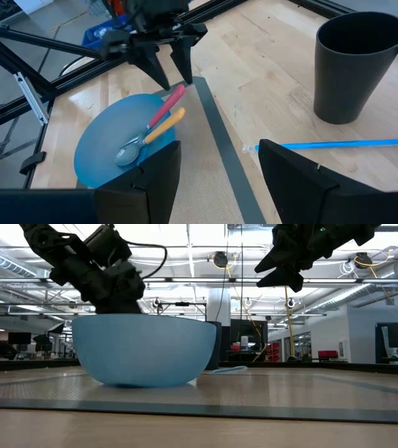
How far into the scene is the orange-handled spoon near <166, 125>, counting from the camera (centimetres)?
28.5 centimetres
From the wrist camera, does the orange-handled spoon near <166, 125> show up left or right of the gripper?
left
